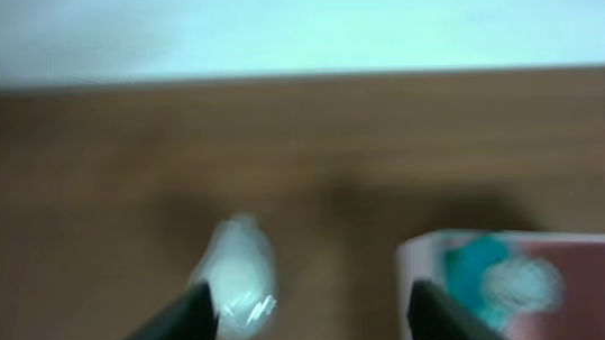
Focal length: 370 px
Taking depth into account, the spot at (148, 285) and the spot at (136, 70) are 24.8 cm apart.
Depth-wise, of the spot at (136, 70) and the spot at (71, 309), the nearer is the spot at (71, 309).
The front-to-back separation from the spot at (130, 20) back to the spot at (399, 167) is 6.7 cm.
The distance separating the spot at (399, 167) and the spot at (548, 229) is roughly 18.6 cm.
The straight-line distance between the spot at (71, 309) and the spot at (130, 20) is 29.2 cm.
